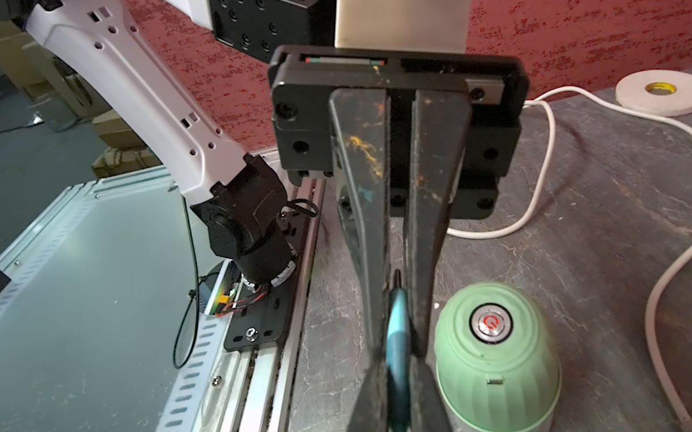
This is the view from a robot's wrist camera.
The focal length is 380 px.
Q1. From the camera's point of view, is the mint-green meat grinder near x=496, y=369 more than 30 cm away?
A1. Nope.

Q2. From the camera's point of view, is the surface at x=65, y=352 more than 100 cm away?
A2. Nope.

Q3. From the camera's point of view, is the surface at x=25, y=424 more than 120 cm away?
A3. Nope.

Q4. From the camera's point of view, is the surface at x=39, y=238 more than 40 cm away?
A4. Yep.

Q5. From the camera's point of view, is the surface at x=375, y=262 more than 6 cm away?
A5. Yep.

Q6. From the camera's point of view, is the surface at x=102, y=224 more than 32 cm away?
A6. Yep.

